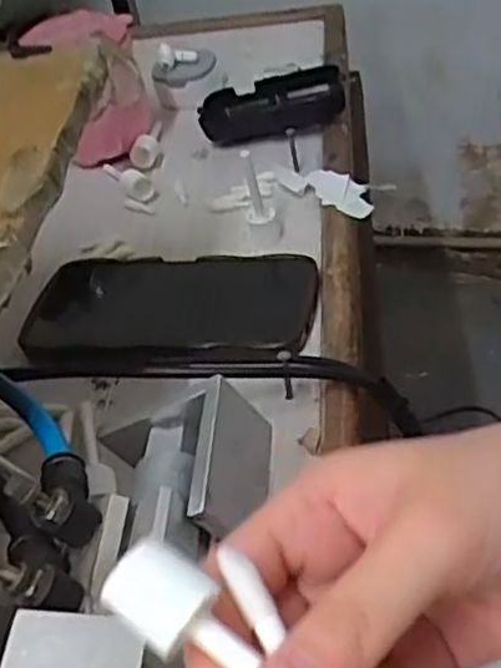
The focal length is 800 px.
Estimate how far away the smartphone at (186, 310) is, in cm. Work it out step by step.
Edges: (29, 312), (316, 306)
Physical size parallel to the image plane ≈ 17.0 cm
Apparent size = √((316 - 29)² + (312 - 306)²) = 287 px
Depth = focal length · physical size / apparent size = 800 · 17.0 / 287 = 47.4 cm
